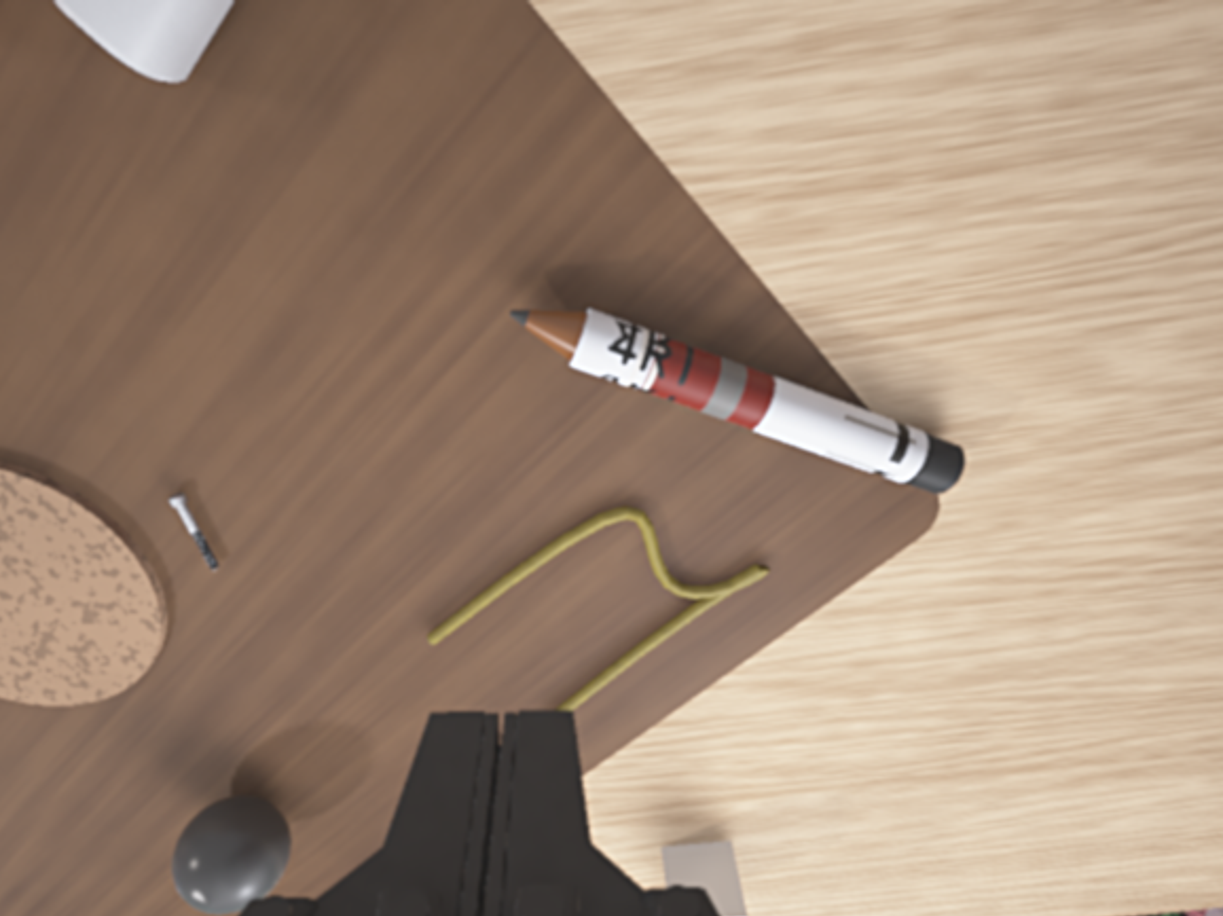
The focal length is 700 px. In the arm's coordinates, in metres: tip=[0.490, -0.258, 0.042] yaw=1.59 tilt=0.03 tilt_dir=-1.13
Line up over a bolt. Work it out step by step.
Bolt: pixel (193, 527)
Going straight down, the gripper lands at: (540, 466)
Offset right in the image ≈ -0.107 m
Offset up in the image ≈ -0.019 m
Image right, in the arm's axes = (cos(yaw), sin(yaw)) = (cos(1.59), sin(1.59)) = (-0.019, 1.000)
Image up, in the arm's axes = (-sin(yaw), cos(yaw)) = (-1.000, -0.019)
Move = offset right * image right + offset up * image up = -0.107 * (-0.019, 1.000) + (-0.019) * (-1.000, -0.019) = (0.021, -0.107) m
New position = tip + move = (0.490, -0.258) + (0.021, -0.107) = (0.511, -0.365) m
Length of the move = sqrt(0.021^2 + (-0.107)^2) = 0.109 m
Already lined up (within 0.02 m)? 0.109 >= 0.02, so no
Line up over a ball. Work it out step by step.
Ball: pixel (231, 853)
Going straight down, the gripper lands at: (540, 466)
Offset right in the image ≈ -0.109 m
Offset up in the image ≈ -0.134 m
Image right, in the arm's axes = (cos(yaw), sin(yaw)) = (cos(1.59), sin(1.59)) = (-0.019, 1.000)
Image up, in the arm's axes = (-sin(yaw), cos(yaw)) = (-1.000, -0.019)
Move = offset right * image right + offset up * image up = -0.109 * (-0.019, 1.000) + (-0.134) * (-1.000, -0.019) = (0.136, -0.106) m
New position = tip + move = (0.490, -0.258) + (0.136, -0.106) = (0.626, -0.364) m
Length of the move = sqrt(0.136^2 + (-0.106)^2) = 0.172 m
Already lined up (within 0.02 m)? 0.172 >= 0.02, so no
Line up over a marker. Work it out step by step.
Marker: pixel (747, 396)
Going straight down, the gripper lands at: (540, 466)
Offset right in the image ≈ 0.057 m
Offset up in the image ≈ 0.028 m
Image right, in the arm's axes = (cos(yaw), sin(yaw)) = (cos(1.59), sin(1.59)) = (-0.019, 1.000)
Image up, in the arm's axes = (-sin(yaw), cos(yaw)) = (-1.000, -0.019)
Move = offset right * image right + offset up * image up = 0.057 * (-0.019, 1.000) + 0.028 * (-1.000, -0.019) = (-0.029, 0.056) m
New position = tip + move = (0.490, -0.258) + (-0.029, 0.056) = (0.461, -0.202) m
Length of the move = sqrt((-0.029)^2 + 0.056^2) = 0.063 m
Already lined up (within 0.02 m)? 0.063 >= 0.02, so no
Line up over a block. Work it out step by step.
Block: pixel (716, 876)
Going straight down, the gripper lands at: (540, 466)
Offset right in the image ≈ 0.067 m
Offset up in the image ≈ -0.170 m
Image right, in the arm's axes = (cos(yaw), sin(yaw)) = (cos(1.59), sin(1.59)) = (-0.019, 1.000)
Image up, in the arm's axes = (-sin(yaw), cos(yaw)) = (-1.000, -0.019)
Move = offset right * image right + offset up * image up = 0.067 * (-0.019, 1.000) + (-0.170) * (-1.000, -0.019) = (0.169, 0.070) m
New position = tip + move = (0.490, -0.258) + (0.169, 0.070) = (0.659, -0.188) m
Length of the move = sqrt(0.169^2 + 0.070^2) = 0.183 m
Already lined up (within 0.02 m)? 0.183 >= 0.02, so no
